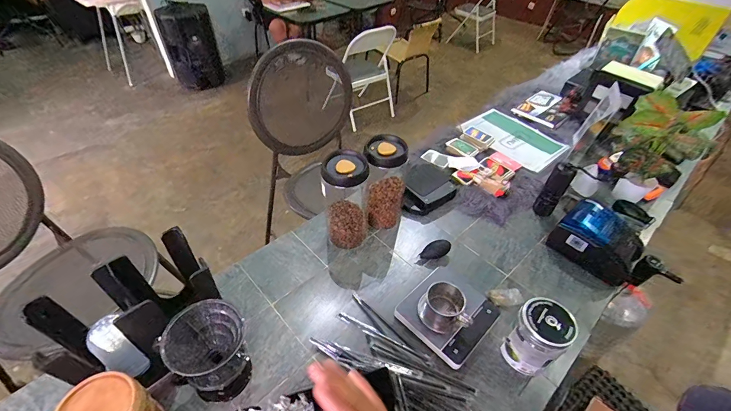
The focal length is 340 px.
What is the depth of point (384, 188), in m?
0.782
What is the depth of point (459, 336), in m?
0.682
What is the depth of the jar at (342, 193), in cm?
77.8
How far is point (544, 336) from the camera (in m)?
0.580
